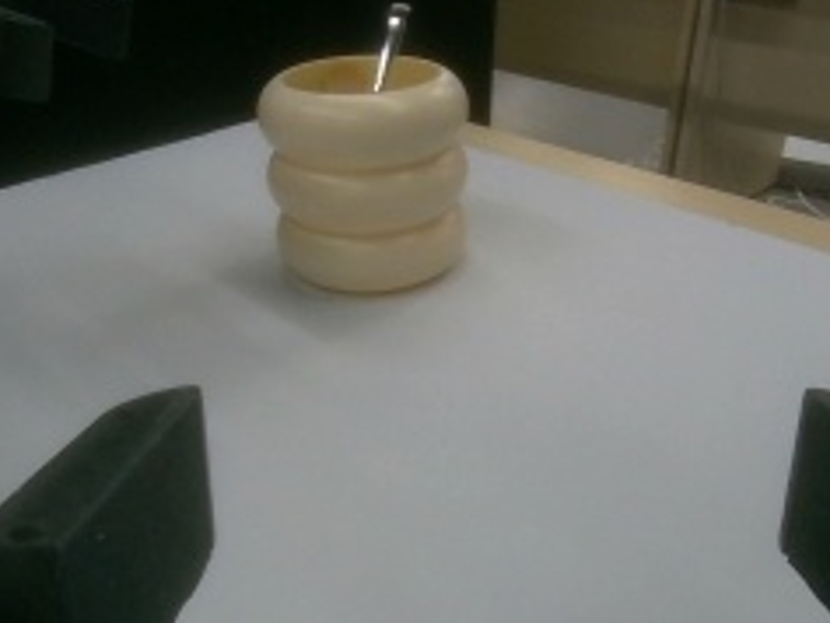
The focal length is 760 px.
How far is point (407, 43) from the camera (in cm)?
131.0
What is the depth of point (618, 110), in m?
2.214
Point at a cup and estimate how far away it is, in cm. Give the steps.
Location: (369, 169)
Opposite edges: (267, 175), (464, 175)
Size in pixels = 464 - 267 = 197 px
Physical size ≈ 9.7 cm
Distance from the camera = focal length · physical size / size in pixels = 760 · 9.7 / 197 = 37.4 cm
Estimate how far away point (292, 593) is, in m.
0.238
